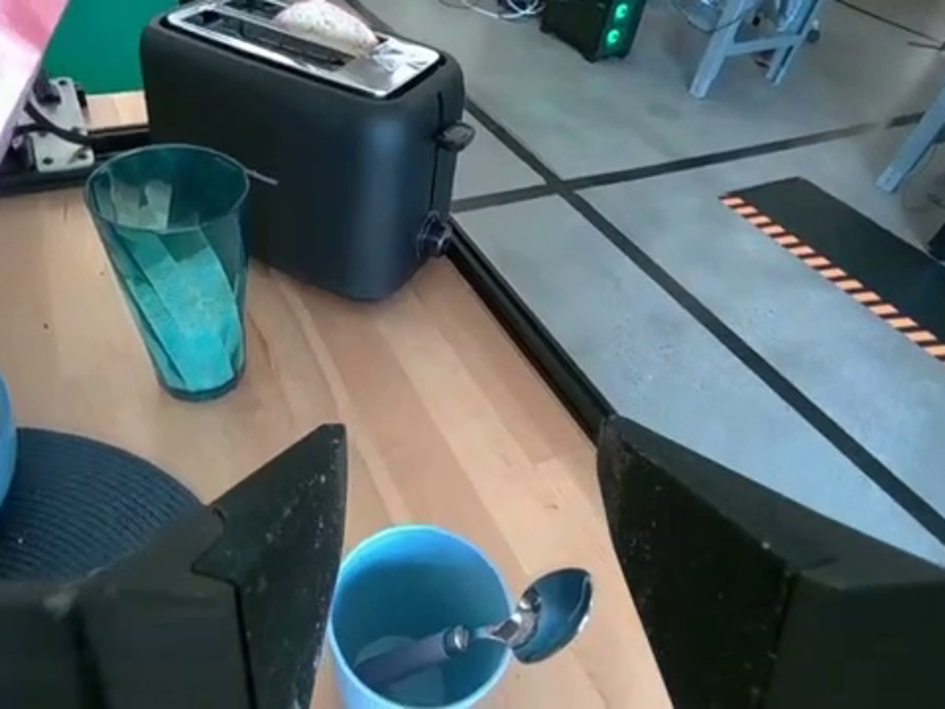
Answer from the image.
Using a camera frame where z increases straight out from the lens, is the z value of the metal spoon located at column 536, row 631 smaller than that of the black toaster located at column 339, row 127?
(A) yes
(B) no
(A)
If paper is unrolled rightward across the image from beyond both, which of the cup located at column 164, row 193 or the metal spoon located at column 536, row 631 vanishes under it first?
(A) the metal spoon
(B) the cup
(B)
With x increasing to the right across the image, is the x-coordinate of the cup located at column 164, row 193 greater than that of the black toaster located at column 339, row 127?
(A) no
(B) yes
(A)
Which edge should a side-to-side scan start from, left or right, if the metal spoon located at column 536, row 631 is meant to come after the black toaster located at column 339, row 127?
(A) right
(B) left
(B)
